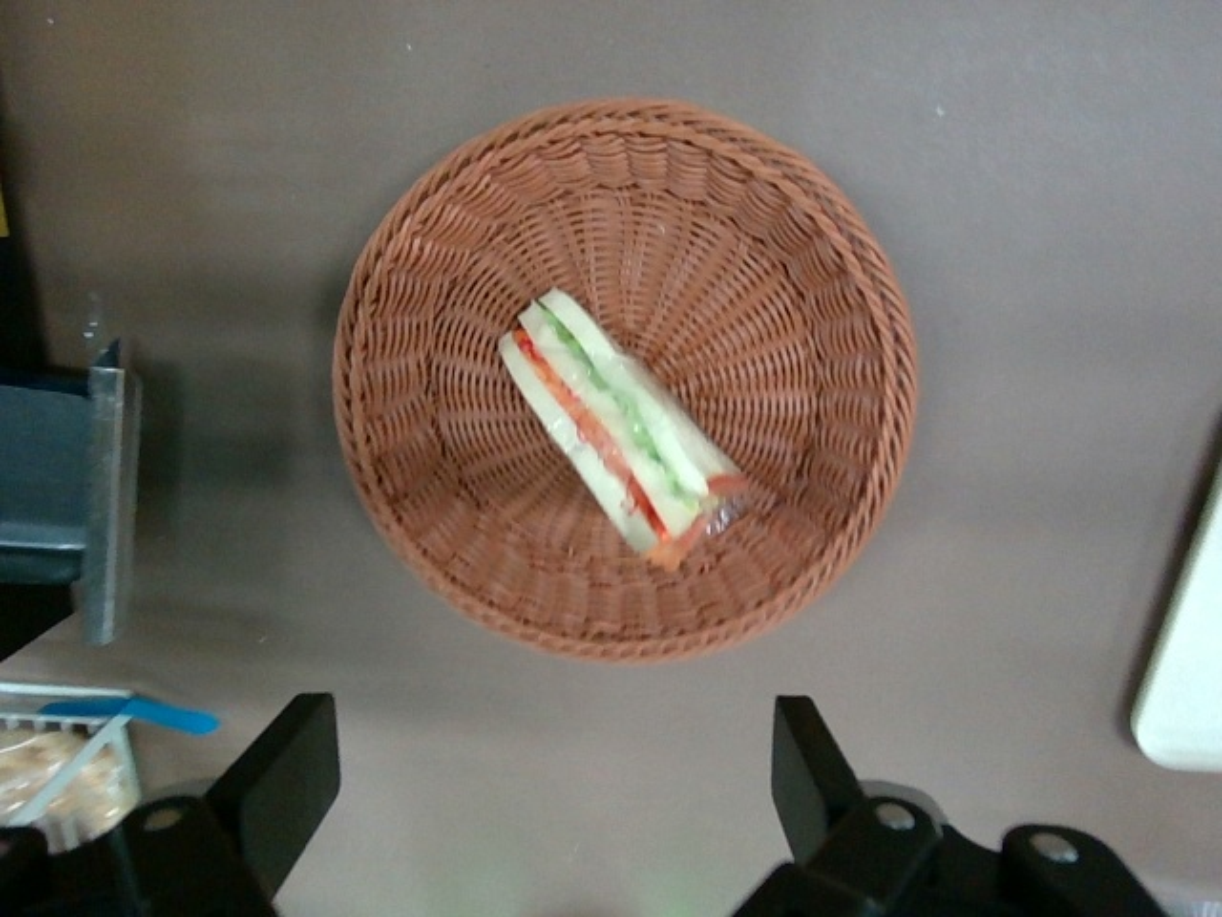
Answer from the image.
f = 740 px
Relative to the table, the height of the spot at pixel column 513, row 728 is 0 mm.
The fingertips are 282 mm off the table.
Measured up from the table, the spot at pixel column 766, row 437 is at 18 mm.
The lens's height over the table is 414 mm.
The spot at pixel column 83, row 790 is 44 mm above the table.
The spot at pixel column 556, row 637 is 56 mm above the table.
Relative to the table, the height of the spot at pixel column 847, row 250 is 61 mm.
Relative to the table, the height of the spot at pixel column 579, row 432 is 85 mm.
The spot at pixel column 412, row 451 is 26 mm above the table.
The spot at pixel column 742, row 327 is 18 mm above the table.
